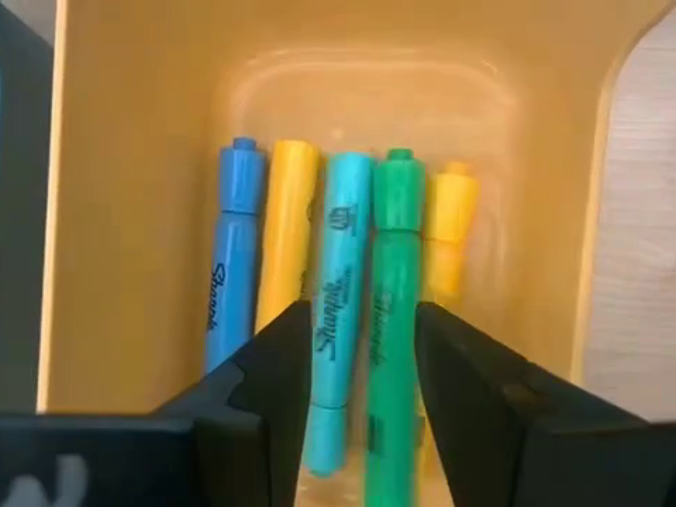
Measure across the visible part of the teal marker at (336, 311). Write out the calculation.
True size ~ 11.5 cm
Opposite edges: (320, 475), (353, 153)
Size in the image = sqrt((353 - 320)**2 + (475 - 153)**2) = 324 px
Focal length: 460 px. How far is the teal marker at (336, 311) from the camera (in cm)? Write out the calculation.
Distance = focal length * true size / size in the image = 460 * 11.5 / 324 = 16.3 cm
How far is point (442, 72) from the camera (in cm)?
16.9
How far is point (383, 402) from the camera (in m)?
0.151
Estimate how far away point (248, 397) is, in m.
0.061
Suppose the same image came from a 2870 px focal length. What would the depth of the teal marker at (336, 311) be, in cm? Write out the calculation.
Distance = focal length * true size / size in the image = 2870 * 11.5 / 324 = 101.9 cm
